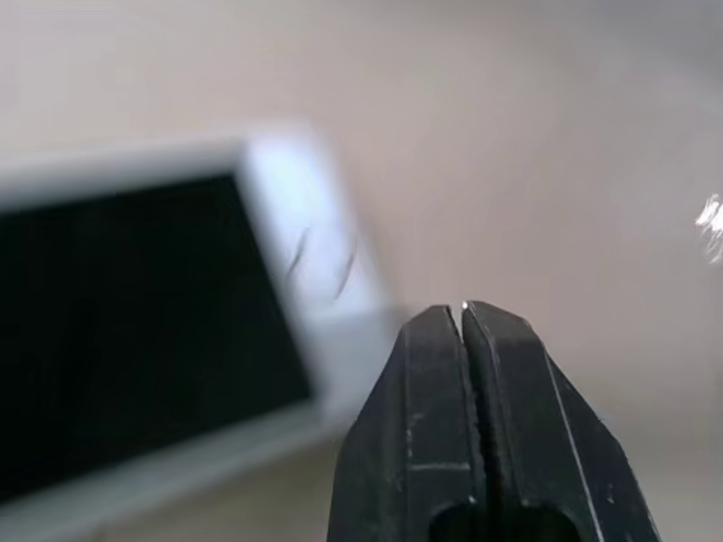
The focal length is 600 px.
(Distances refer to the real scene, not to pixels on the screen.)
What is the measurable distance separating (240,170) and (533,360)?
0.240ft

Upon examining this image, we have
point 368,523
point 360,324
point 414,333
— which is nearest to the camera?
point 368,523

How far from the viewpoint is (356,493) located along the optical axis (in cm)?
5.9

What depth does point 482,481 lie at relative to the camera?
58 millimetres

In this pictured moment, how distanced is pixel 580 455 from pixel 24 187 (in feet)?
0.324

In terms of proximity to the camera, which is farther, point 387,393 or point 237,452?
point 237,452

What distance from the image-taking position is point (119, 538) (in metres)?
0.087

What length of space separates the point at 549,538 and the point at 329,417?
5.2 centimetres

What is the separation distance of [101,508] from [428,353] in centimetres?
5.4

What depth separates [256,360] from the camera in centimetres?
10.3

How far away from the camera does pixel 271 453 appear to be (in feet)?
0.316

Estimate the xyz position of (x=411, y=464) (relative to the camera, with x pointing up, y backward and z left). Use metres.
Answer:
(-0.020, -0.059, -0.005)

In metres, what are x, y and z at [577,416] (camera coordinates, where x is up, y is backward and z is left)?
(-0.016, -0.064, -0.024)

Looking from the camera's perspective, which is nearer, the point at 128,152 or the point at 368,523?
the point at 368,523

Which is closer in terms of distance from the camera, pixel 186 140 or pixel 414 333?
pixel 414 333

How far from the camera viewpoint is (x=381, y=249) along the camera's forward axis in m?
0.122

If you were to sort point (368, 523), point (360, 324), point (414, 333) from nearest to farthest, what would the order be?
point (368, 523)
point (414, 333)
point (360, 324)

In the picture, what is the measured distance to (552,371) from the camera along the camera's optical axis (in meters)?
0.070

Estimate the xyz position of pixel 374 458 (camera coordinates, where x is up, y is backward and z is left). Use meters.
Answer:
(-0.020, -0.062, -0.001)

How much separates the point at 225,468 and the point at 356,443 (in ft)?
0.120

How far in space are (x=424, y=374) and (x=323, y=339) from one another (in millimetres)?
41

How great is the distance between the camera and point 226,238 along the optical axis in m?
0.113

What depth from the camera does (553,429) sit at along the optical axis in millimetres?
62
